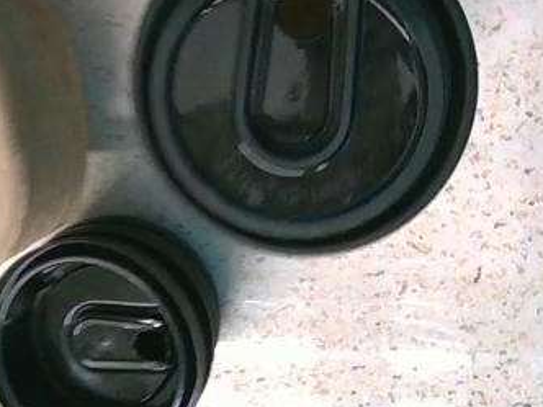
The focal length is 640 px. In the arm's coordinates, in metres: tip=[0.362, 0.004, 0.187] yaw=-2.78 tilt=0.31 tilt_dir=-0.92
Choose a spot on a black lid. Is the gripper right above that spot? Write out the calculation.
Black lid: at (306, 80)
Going straight down, the gripper lands at: (306, 229)
Error right in the picture ≈ 0.000 m
Error up in the picture ≈ 0.036 m
Picture right, in the arm's axes = (cos(yaw), sin(yaw)) = (cos(-2.78), sin(-2.78)) = (-0.935, -0.354)
Picture up, in the arm's axes = (-sin(yaw), cos(yaw)) = (0.354, -0.935)
Move = error right × picture right + error up × picture up = 0.000 × (-0.935, -0.354) + 0.036 × (0.354, -0.935) = (0.013, -0.034) m
New position = tip + move = (0.362, 0.004) + (0.013, -0.034) = (0.375, -0.030) m
Length of the move = √(0.013² + (-0.034)²) = 0.036 m
Lined up (within 0.02 m)? 0.036 ≥ 0.02, so no
